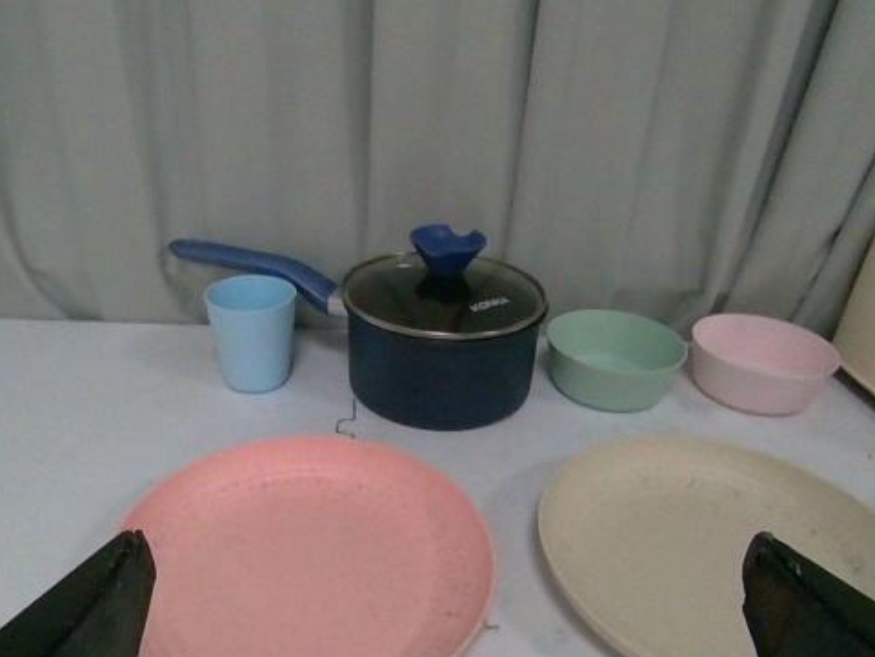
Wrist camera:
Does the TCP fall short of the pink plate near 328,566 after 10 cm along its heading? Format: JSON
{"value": true}
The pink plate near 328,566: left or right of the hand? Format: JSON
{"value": "left"}
